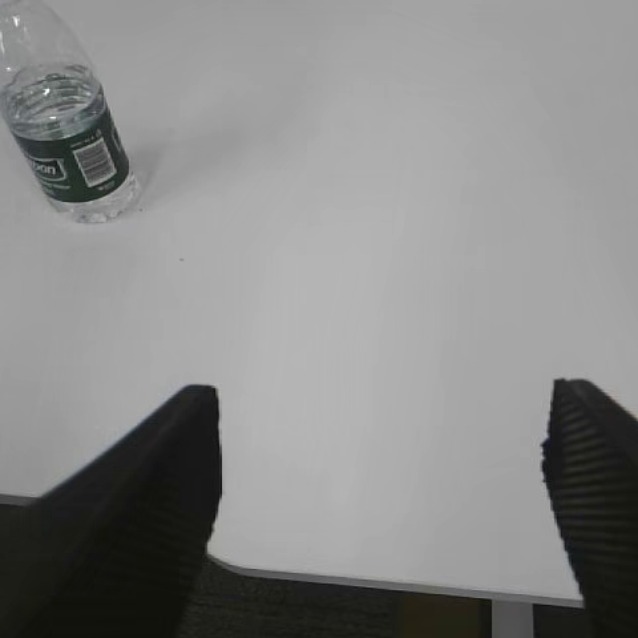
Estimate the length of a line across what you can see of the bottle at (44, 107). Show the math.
True size ≈ 5.8 cm
Edge pixels: (6, 127), (99, 80)
Apparent size = √((99 - 6)² + (127 - 80)²) = 104 px
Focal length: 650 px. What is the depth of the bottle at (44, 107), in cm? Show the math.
Distance from the camera = focal length × true size / apparent size = 650 × 5.8 / 104 = 36.2 cm
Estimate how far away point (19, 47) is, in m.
0.351
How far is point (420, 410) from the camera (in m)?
0.377
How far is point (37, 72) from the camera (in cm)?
35.9
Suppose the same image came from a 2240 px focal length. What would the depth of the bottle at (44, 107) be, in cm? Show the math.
Distance from the camera = focal length × true size / apparent size = 2240 × 5.8 / 104 = 124.9 cm
